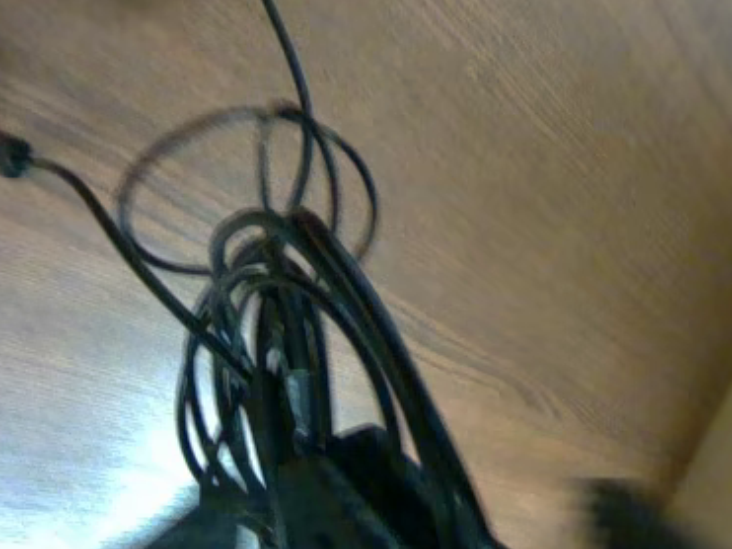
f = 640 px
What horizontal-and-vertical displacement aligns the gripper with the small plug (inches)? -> left 6, up 0
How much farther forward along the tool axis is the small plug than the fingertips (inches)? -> 7
